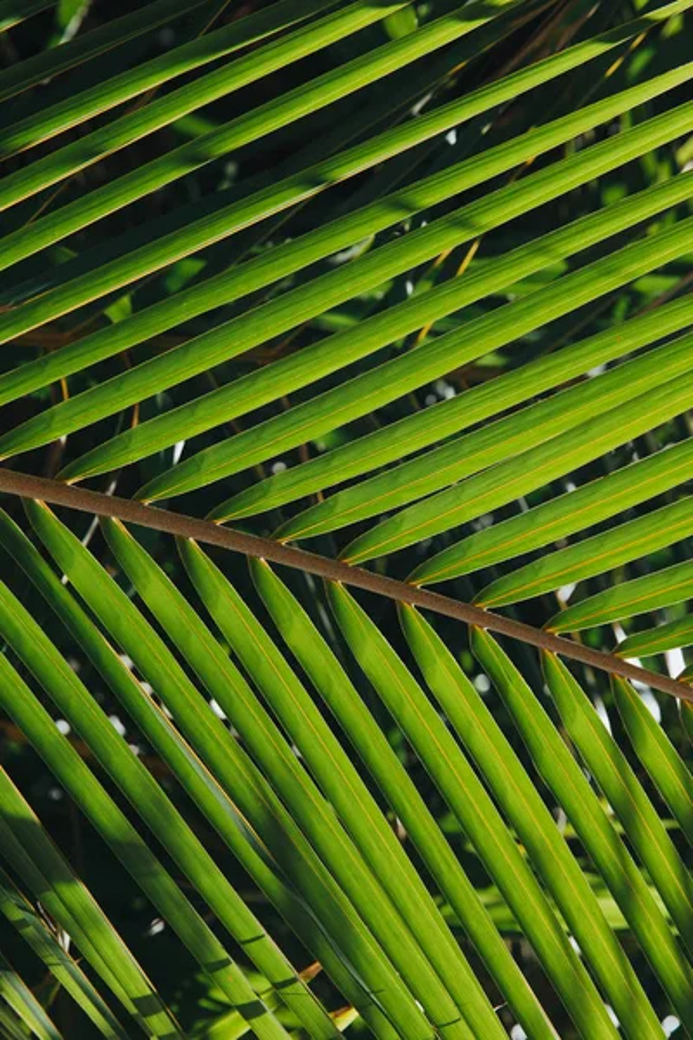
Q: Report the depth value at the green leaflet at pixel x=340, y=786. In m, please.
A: Approximately 1.34 metres.
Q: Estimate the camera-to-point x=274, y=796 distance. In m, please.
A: Approximately 1.35 metres.
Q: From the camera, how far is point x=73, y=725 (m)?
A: Approximately 1.33 metres.
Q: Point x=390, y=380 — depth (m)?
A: Approximately 1.31 metres.
